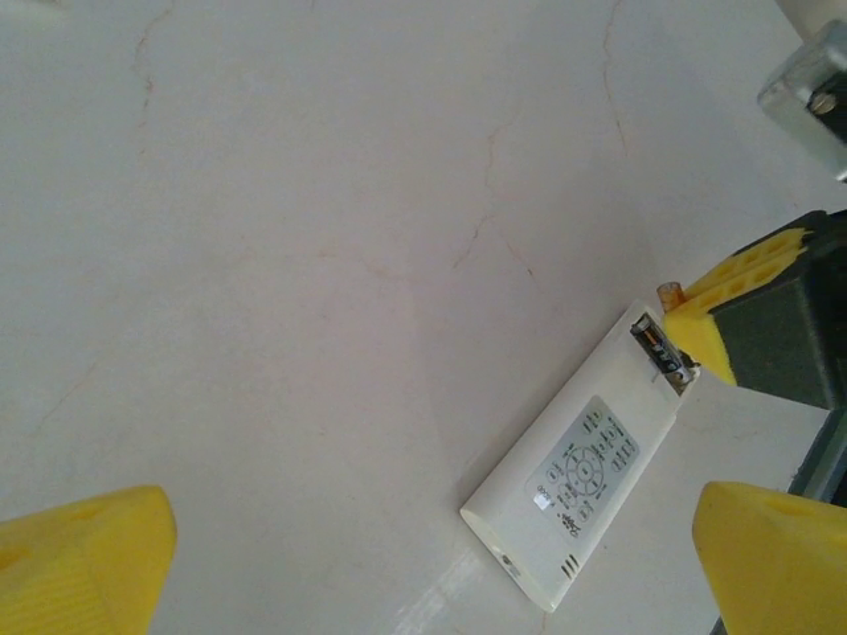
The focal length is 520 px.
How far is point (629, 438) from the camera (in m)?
0.239
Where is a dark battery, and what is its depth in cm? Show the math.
Position in the image: (645, 330)
Endpoints: (637, 322), (687, 384)
Apparent size = sqrt((687 - 637)**2 + (384 - 322)**2) = 80 px
Actual size ~ 4.2 cm
Depth = focal length * actual size / apparent size = 520 * 4.2 / 80 = 27.3 cm
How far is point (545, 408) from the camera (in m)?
0.241
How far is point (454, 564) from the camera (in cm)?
20.6
